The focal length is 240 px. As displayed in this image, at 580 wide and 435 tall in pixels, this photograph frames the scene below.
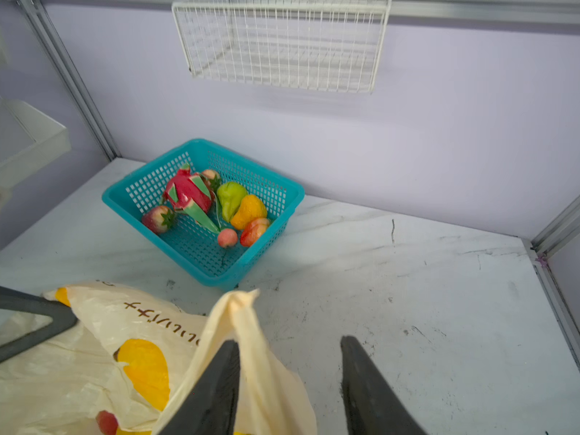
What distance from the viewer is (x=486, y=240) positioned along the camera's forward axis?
54.9cm

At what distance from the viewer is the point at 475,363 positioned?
39.4 cm

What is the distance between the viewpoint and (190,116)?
23.98 inches

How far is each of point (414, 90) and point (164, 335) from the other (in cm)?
50.1

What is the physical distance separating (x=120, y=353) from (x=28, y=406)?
9.1 cm

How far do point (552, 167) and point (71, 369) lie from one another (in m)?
0.744

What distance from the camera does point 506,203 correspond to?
53.1 centimetres

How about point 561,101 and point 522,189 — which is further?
point 522,189

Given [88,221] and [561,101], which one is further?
[88,221]

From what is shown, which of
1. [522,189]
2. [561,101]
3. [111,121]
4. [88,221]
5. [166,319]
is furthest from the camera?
[111,121]

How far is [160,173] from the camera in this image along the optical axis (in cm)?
56.9

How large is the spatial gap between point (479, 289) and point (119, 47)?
0.897m

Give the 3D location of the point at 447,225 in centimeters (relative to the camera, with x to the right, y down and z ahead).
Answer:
(36.7, 1.7, 57.6)

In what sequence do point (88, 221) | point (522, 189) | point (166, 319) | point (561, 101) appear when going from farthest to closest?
point (88, 221)
point (522, 189)
point (561, 101)
point (166, 319)

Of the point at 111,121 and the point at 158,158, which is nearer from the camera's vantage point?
the point at 158,158

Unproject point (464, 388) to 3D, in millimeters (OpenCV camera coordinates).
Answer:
(259, 238, 373)

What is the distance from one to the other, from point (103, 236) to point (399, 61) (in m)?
0.692

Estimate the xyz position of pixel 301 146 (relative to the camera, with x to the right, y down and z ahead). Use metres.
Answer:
(0.026, -0.157, 0.576)

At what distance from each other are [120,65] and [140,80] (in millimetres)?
51

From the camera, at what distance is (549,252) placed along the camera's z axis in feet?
1.781

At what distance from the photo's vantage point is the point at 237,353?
0.279 ft

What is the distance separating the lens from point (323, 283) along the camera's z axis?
48.1cm

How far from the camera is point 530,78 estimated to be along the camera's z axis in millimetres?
381
